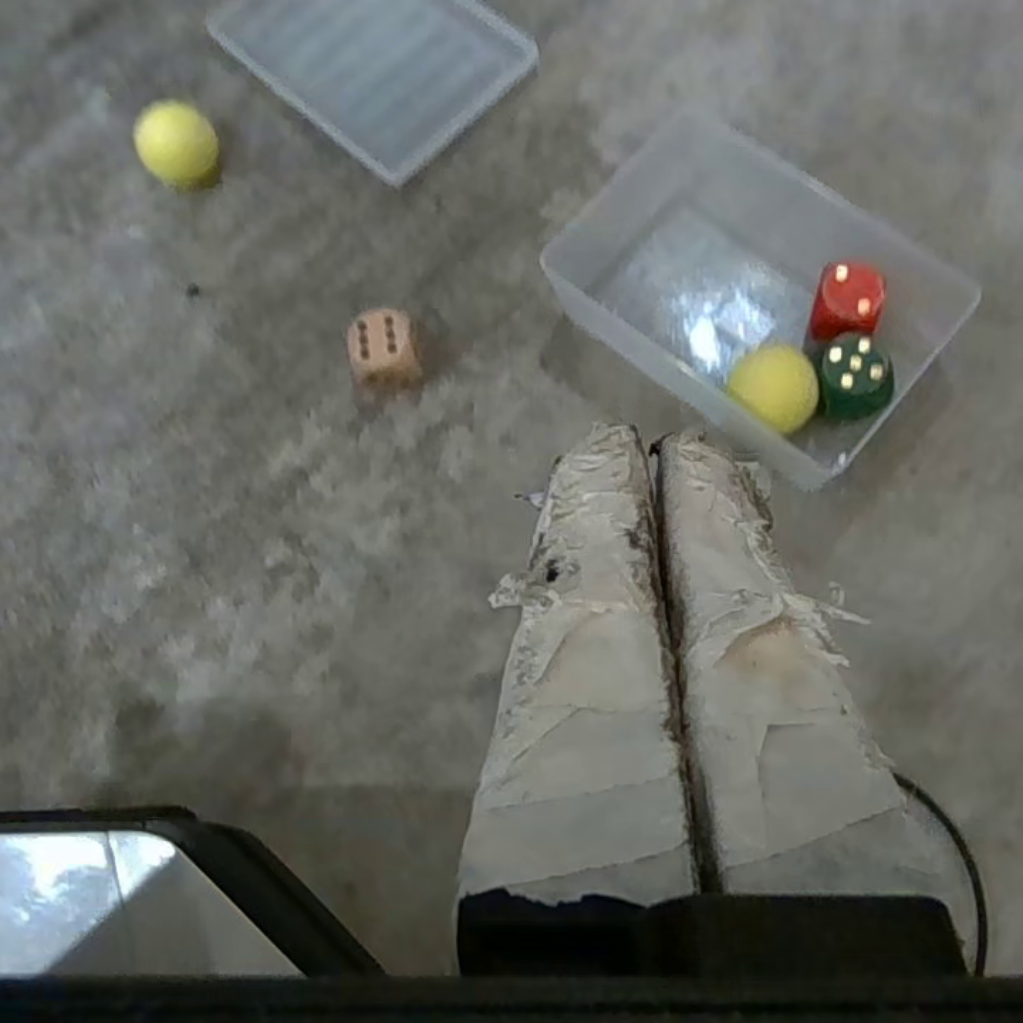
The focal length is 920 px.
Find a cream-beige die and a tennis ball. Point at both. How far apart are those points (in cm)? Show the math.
Cream-beige die: at (384, 345), depth ≈ 68.3 cm
Tennis ball: at (773, 388), depth ≈ 63.5 cm
Offset across the image ≈ 28.3 cm
Depth offset = 68.3 - 63.5 = 4.8 cm
Total distance = √(offset across the image² + depth offset²) = √(28.3² + 4.8²) = 28.7 cm
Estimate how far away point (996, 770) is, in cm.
60.7
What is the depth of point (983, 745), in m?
0.612
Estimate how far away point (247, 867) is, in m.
0.427
